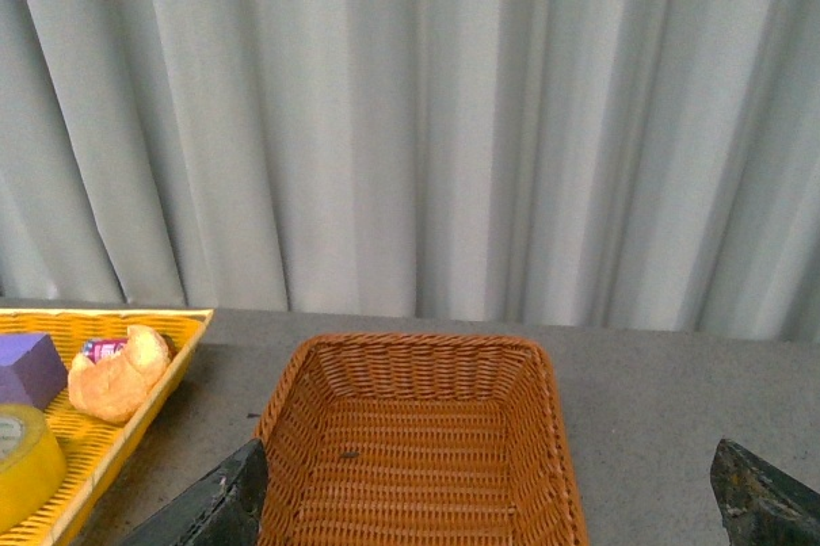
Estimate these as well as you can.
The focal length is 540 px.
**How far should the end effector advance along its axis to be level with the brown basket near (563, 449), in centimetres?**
23 centimetres or so.

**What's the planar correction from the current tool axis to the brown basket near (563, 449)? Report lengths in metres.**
Move 0.09 metres right and 0.21 metres down.

